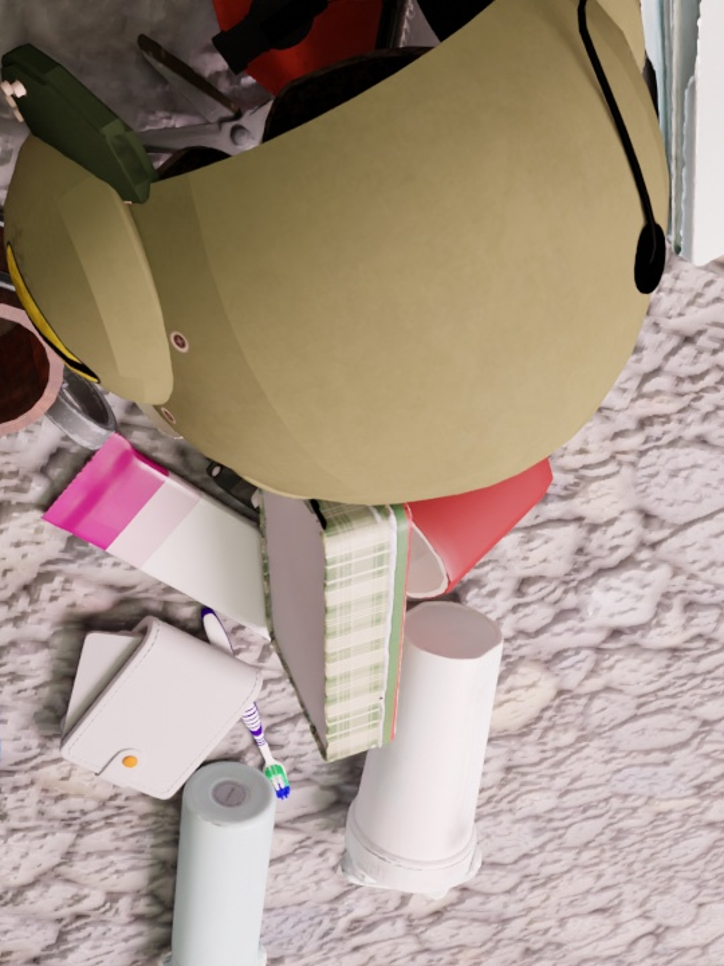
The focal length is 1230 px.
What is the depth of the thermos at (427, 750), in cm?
86.4
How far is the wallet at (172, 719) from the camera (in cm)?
78.7
